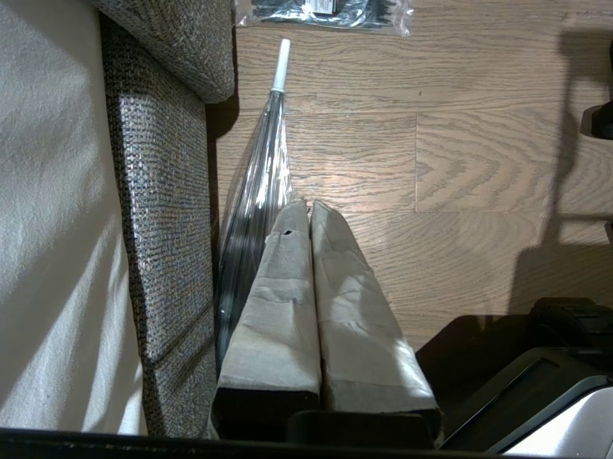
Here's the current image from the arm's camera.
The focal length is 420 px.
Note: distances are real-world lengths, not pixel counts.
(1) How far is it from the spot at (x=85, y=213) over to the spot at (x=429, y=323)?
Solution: roughly 495 mm
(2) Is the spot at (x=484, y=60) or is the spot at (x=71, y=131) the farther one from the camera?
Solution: the spot at (x=484, y=60)
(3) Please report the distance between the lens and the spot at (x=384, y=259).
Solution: roughly 569 mm
